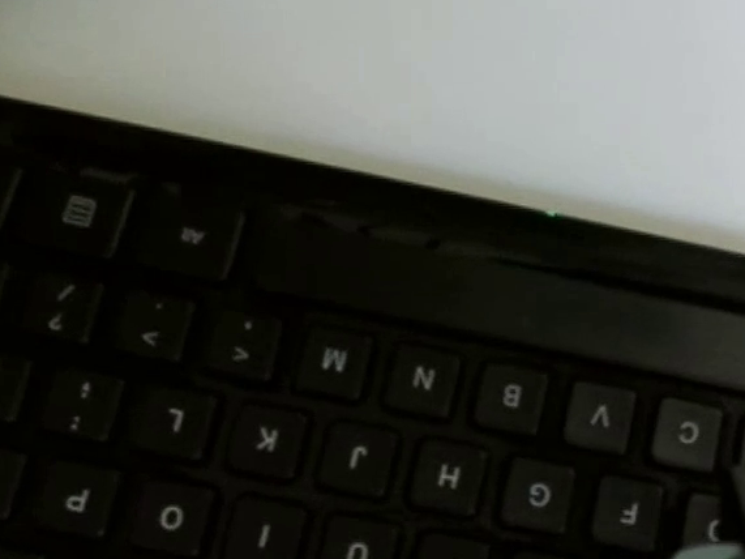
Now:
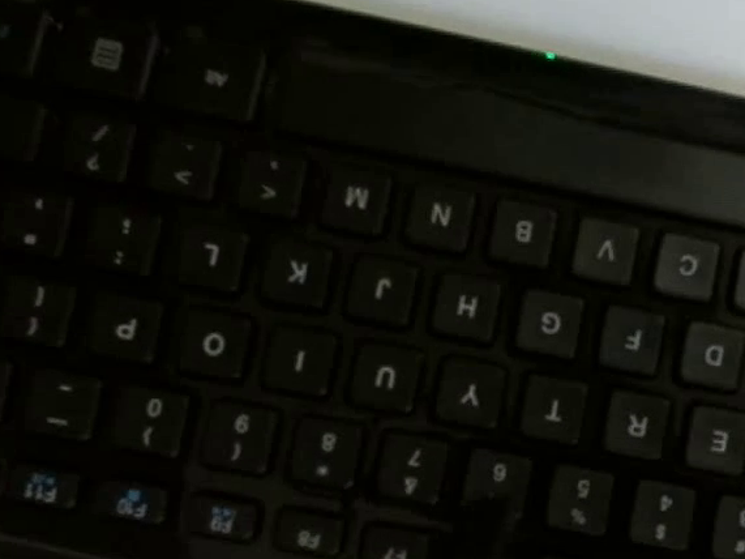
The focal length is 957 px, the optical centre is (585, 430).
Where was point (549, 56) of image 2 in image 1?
[548, 214]
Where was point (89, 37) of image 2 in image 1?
[62, 194]
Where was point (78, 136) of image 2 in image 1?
[43, 295]
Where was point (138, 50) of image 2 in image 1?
[113, 207]
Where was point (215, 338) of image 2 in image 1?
[174, 511]
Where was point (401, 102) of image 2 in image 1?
[385, 261]
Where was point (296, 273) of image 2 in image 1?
[266, 440]
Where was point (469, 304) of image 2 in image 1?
[451, 474]
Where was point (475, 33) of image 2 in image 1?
[466, 189]
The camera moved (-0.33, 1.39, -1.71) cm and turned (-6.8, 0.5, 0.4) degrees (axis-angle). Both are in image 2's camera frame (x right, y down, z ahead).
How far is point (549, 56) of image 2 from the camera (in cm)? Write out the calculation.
Match in image 1: (548, 214)
Lens distortion: small
With the camera's turn undone = (548, 214) rotated by (6.8, -0.5, -0.4) degrees = (536, 91)
Shift in y = 91 − 56 = 35 px
Pixels from centre = 91 − 430 = -339 px
Depth = (focal length × move down − pixels from centre × move ahead) / shift = (957 × 1.39 − (-339) × (-1.71)) / 35 = (1330.23 − 579.69) / 35 = 750.54 / 35 = 21.4 cm
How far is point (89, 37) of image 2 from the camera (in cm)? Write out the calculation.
Match in image 1: (62, 194)
Lens distortion: small
With the camera's turn undone = (62, 194) rotated by (6.8, -0.5, -0.4) degrees = (29, 72)
Shift in x = 29 − 89 = -60 px
Pixels from centre = 29 − 585 = -556 px
Depth = (focal length × move right − pixels from centre × move ahead) / shift = (957 × (-0.33) − (-556) × (-1.71)) / (-60) = (-315.81 − 950.76) / (-60) = -1266.57 / (-60) = 21.1 cm
